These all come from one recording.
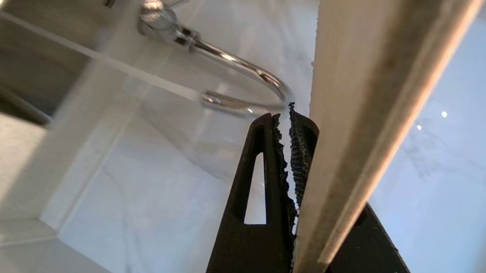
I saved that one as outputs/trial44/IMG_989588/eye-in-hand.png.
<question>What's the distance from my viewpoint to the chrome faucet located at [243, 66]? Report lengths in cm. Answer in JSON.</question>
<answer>{"estimate_cm": 59.5}</answer>
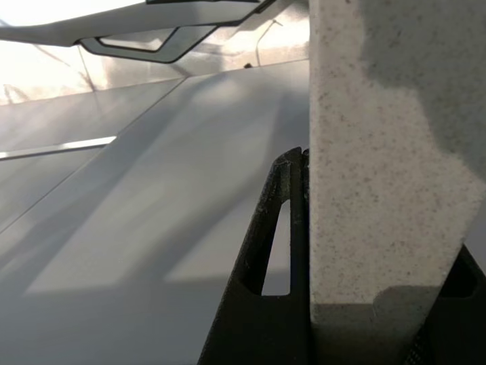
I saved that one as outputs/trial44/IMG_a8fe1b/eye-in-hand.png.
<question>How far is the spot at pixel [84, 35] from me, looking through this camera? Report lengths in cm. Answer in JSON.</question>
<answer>{"estimate_cm": 74.0}</answer>
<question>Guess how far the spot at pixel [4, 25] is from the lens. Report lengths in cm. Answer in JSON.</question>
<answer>{"estimate_cm": 72.5}</answer>
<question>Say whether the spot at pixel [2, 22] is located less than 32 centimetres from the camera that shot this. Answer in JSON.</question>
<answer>{"estimate": false}</answer>
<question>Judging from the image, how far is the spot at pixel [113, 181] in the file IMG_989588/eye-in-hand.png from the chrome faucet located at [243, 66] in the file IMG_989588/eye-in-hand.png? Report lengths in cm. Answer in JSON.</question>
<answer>{"estimate_cm": 32.7}</answer>
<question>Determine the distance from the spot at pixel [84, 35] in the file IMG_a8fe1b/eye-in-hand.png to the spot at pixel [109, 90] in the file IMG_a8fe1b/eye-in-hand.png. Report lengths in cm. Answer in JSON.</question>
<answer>{"estimate_cm": 20.7}</answer>
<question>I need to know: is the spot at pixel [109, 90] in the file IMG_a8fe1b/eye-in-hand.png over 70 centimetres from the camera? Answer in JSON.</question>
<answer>{"estimate": true}</answer>
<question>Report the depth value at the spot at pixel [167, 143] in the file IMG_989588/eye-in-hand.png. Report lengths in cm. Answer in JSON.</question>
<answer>{"estimate_cm": 64.6}</answer>
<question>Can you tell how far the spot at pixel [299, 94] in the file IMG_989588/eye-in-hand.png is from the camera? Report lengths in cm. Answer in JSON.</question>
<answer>{"estimate_cm": 65.3}</answer>
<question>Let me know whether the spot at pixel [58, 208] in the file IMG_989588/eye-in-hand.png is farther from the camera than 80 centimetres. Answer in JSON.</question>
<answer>{"estimate": false}</answer>
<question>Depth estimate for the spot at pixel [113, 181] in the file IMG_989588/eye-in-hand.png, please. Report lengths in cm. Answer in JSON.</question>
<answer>{"estimate_cm": 63.2}</answer>
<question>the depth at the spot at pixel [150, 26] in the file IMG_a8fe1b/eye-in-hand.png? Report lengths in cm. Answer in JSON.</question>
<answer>{"estimate_cm": 71.2}</answer>
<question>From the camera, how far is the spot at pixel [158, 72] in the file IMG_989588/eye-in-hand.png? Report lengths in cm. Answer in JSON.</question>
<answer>{"estimate_cm": 67.5}</answer>
